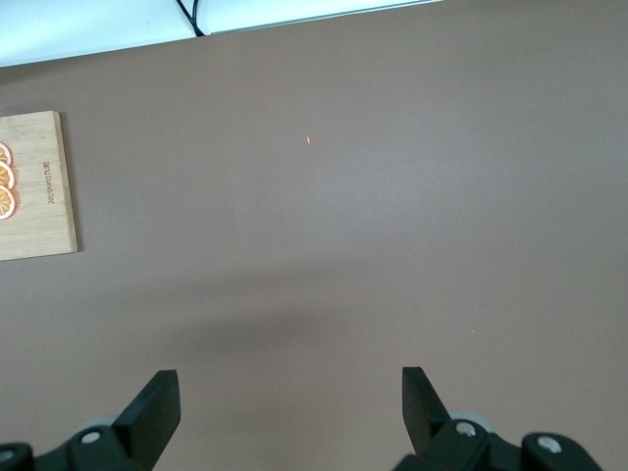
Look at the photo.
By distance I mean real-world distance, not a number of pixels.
distance between pixel [158, 169] and pixel [335, 40] = 360 millimetres
distance between pixel [197, 29] and pixel [545, 123] = 587 millimetres
distance between pixel [270, 78] and pixel [8, 183] = 472 millimetres
distance camera to pixel [270, 78] = 621 millimetres
depth to pixel [8, 183] = 629 millimetres
